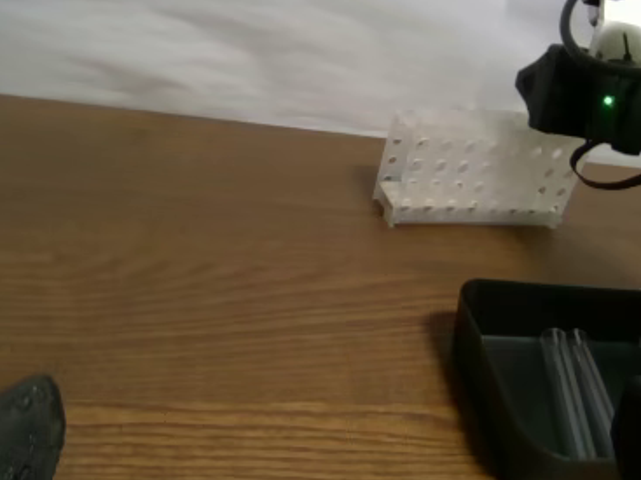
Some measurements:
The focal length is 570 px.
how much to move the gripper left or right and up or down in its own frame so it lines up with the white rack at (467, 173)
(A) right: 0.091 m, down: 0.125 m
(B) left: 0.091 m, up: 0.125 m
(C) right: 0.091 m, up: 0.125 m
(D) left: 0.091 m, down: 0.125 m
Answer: A
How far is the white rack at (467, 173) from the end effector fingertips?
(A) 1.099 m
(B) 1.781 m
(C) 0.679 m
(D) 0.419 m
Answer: D
